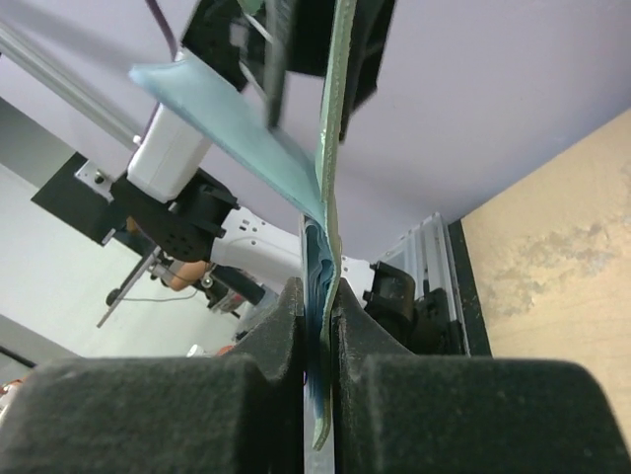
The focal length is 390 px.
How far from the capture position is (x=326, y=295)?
108 millimetres

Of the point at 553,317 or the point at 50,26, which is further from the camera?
the point at 50,26

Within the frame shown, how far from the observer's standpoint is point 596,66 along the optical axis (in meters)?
0.549

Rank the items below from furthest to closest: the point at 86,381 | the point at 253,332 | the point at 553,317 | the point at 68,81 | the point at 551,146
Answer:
the point at 68,81 > the point at 551,146 > the point at 553,317 > the point at 253,332 > the point at 86,381

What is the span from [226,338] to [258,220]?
8.889 feet

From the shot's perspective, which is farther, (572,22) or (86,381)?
(572,22)

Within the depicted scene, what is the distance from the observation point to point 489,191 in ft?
2.275

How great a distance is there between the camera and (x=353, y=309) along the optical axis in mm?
106

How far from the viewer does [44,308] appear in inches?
93.75

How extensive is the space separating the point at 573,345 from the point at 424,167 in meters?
0.383

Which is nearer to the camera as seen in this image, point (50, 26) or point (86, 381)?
point (86, 381)

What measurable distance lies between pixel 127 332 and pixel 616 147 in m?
2.814

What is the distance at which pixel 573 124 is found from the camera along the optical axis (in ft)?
1.965

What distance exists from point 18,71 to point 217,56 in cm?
86.7

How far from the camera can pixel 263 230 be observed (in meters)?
0.461

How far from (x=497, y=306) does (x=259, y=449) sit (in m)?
0.532

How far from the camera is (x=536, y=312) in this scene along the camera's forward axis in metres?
0.461

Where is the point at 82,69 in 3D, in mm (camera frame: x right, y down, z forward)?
(-420, -301, 669)

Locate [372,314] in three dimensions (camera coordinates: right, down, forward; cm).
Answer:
(6.1, 8.8, 47.4)

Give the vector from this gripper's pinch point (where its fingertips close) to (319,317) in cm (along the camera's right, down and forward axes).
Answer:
(0.1, 0.5, -4.1)

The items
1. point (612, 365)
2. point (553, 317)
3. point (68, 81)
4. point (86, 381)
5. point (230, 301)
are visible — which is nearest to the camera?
point (86, 381)

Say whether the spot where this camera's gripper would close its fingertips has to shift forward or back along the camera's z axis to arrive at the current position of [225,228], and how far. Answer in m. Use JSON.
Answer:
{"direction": "forward", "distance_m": 0.293}

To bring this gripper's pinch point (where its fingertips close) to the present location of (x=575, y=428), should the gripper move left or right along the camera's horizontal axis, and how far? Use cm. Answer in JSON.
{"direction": "right", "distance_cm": 2.1}

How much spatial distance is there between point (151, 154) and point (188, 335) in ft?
8.881

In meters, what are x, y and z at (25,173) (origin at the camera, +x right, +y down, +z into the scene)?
(-2.015, -0.467, 2.592)

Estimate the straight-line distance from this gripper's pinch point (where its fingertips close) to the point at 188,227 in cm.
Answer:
31.2

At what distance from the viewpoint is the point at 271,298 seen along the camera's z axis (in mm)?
1336
